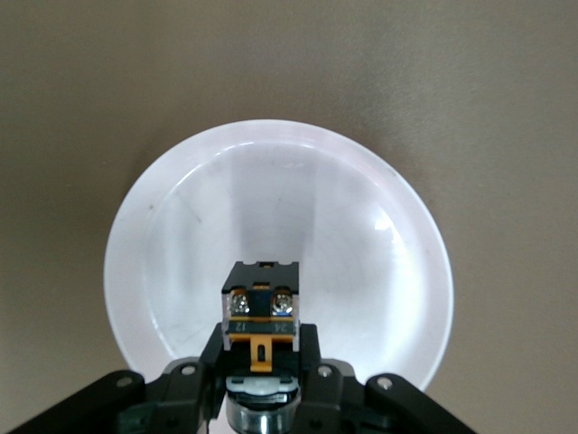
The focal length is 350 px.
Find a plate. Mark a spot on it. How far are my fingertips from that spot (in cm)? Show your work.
Where the fingertips would meet: pixel (268, 345), depth: about 16.4 cm
Plate: pixel (284, 192), depth: about 18.1 cm
Ahead = object depth - fingertip depth = 18.1 - 16.4 = 1.7 cm
Right of the fingertips: about 0.7 cm
Down from the fingertips: about -7.3 cm
Total distance = sqrt(ahead^2 + right^2 + down^2) = sqrt(1.7^2 + 0.7^2 + (-7.3)^2) = 7.5 cm
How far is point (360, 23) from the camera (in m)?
0.168
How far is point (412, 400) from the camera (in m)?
0.101
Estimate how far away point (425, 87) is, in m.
0.170
